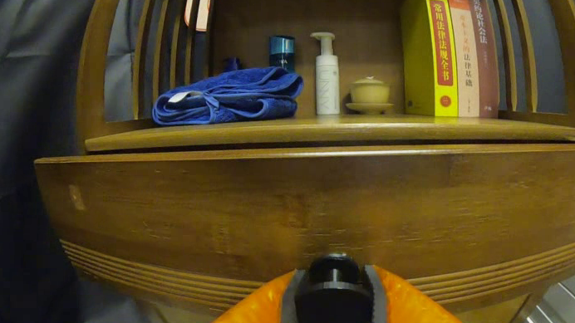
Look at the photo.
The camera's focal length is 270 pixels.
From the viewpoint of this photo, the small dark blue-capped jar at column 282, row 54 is 53.1 cm away.
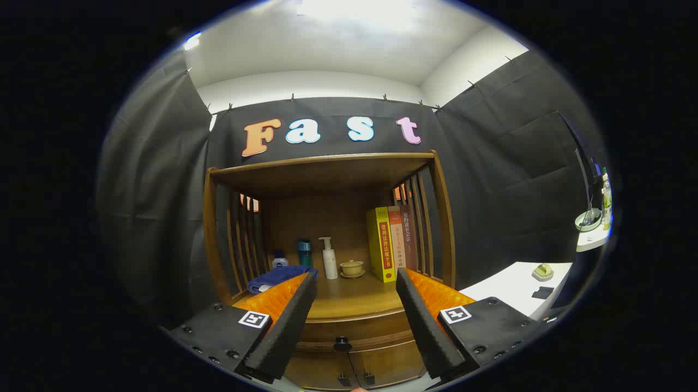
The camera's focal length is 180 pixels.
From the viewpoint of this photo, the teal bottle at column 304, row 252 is 66.8 cm away.
